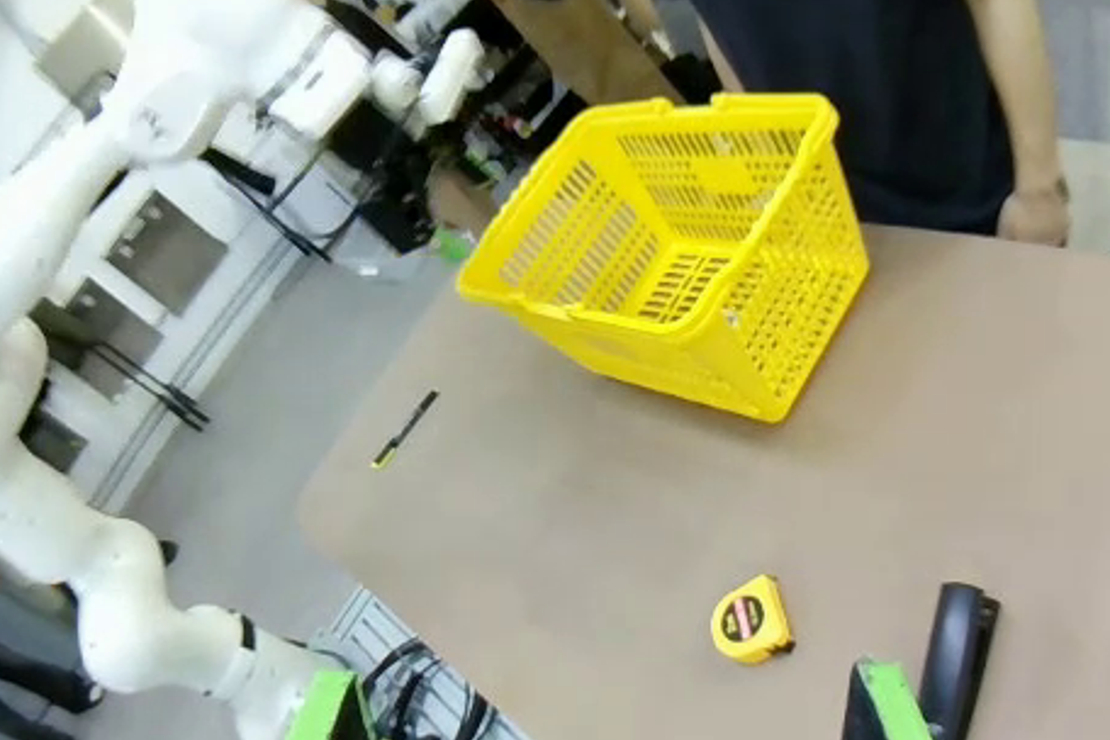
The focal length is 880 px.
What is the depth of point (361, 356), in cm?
339.2
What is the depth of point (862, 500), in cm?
68.9
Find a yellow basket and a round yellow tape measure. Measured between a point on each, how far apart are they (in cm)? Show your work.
Yellow basket: pixel (680, 247), depth ≈ 99.7 cm
Round yellow tape measure: pixel (750, 626), depth ≈ 66.3 cm
Gap in the image plane ≈ 35.6 cm
Depth gap = 99.7 - 66.3 = 33.4 cm
Straight-line distance = √(gap in the image plane² + depth gap²) = √(35.6² + 33.4²) = 48.8 cm
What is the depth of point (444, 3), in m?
3.237
